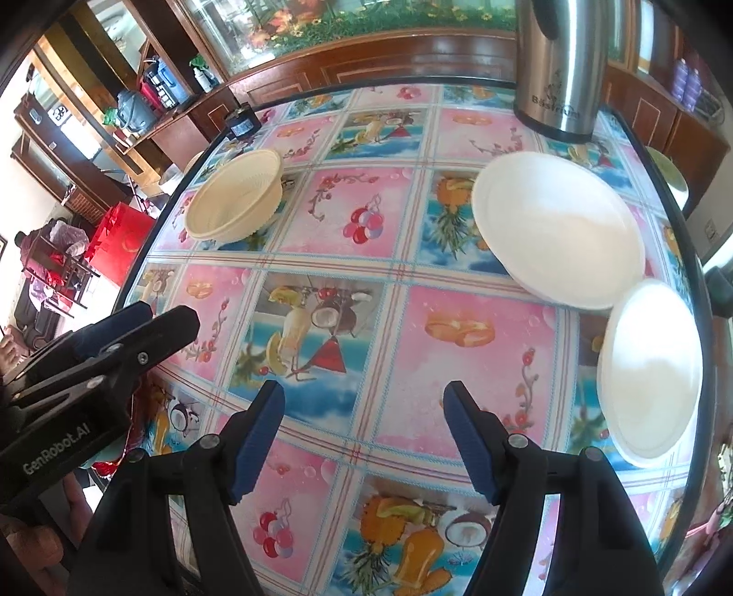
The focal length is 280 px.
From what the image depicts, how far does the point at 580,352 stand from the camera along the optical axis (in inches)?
6.60

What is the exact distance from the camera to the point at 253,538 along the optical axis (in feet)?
0.559

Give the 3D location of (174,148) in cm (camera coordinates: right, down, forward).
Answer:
(-108.6, -92.6, 114.8)

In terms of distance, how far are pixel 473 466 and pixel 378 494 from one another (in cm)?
12.5

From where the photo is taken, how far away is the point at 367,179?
11.38 inches

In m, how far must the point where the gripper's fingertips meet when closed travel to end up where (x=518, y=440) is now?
0.074

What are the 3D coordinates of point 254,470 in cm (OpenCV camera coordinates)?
(-3.6, 5.3, 7.7)

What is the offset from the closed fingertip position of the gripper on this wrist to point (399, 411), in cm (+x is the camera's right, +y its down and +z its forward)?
(2.4, 3.5, 6.2)

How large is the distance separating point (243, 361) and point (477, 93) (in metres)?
0.493

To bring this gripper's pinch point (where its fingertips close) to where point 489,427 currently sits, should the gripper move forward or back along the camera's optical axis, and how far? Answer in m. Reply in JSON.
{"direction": "back", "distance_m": 0.048}

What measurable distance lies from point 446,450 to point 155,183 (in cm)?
244.3

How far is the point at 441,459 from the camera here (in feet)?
0.557

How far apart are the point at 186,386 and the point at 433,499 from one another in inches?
10.04

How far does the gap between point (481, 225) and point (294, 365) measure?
0.586ft

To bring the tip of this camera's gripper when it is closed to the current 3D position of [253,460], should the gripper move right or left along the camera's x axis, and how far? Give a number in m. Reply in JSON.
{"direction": "left", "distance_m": 0.037}

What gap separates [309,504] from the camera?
0.176 metres

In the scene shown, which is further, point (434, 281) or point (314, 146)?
point (314, 146)

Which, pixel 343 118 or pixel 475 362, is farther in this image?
pixel 343 118

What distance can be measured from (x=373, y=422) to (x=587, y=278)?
21.4 centimetres

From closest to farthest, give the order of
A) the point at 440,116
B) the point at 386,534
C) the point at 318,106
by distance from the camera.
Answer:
the point at 386,534 < the point at 440,116 < the point at 318,106

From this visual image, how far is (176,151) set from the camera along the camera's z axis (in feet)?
3.847

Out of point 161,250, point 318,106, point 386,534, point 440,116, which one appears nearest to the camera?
point 386,534

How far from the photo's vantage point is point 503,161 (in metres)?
0.190

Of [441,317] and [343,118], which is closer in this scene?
[441,317]

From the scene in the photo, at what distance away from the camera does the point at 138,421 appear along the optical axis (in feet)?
0.714

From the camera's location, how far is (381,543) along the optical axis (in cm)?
15.3

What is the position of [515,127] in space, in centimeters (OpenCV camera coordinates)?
(20.0, -24.2, 27.5)
